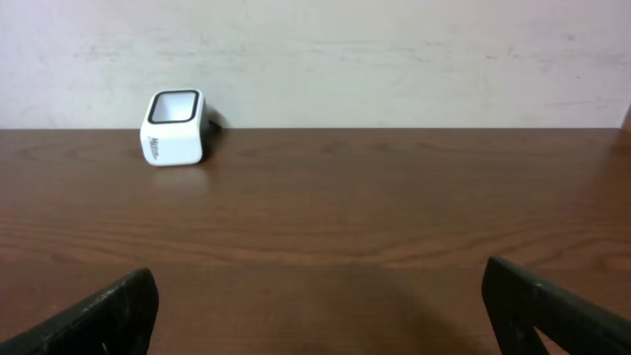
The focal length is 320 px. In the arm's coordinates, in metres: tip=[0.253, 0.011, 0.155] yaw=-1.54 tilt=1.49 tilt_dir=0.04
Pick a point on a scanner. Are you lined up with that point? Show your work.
Scanner: pixel (175, 127)
Spot straight below the gripper: below the picture
Gap right in the picture ≈ -0.206 m
Gap up in the picture ≈ 0.371 m
Picture right, in the arm's axes = (cos(yaw), sin(yaw)) = (cos(-1.54), sin(-1.54)) = (0.031, -1.000)
Picture up, in the arm's axes = (-sin(yaw), cos(yaw)) = (1.000, 0.031)
Move = gap right × picture right + gap up × picture up = -0.206 × (0.031, -1.000) + 0.371 × (1.000, 0.031) = (0.365, 0.218) m
New position = tip + move = (0.253, 0.011) + (0.365, 0.218) = (0.618, 0.229) m
Distance to move = √(0.365² + 0.218²) = 0.425 m
Lined up (within 0.02 m)? 0.425 ≥ 0.02, so no
